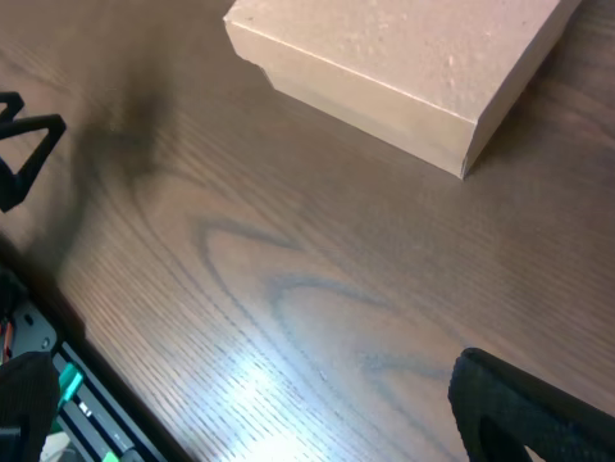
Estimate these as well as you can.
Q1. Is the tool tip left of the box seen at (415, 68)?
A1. Yes.

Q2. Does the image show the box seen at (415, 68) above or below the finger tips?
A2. Above.

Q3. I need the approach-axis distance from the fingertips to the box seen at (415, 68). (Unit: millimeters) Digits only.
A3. 189

